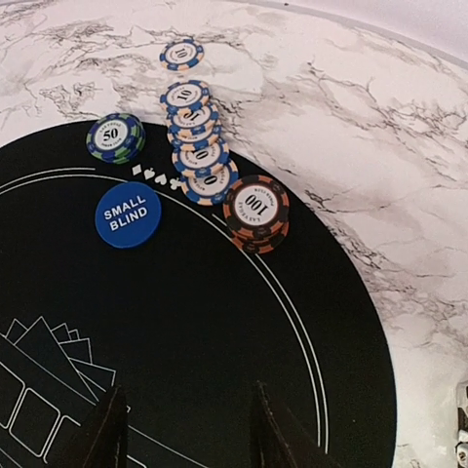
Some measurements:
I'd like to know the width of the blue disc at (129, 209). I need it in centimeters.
4.8 cm
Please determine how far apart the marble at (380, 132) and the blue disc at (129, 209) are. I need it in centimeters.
19.6 cm
